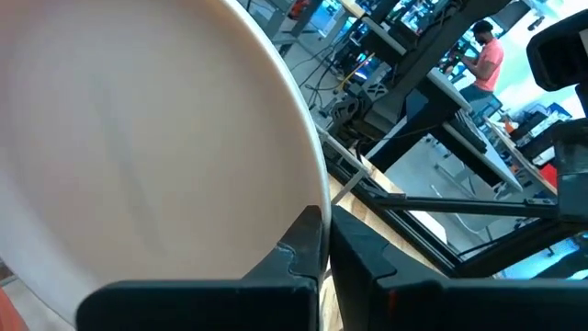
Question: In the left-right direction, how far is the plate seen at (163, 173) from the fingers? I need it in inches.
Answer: 2.8 to the left

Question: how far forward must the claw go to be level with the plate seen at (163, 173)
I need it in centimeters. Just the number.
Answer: 3.2

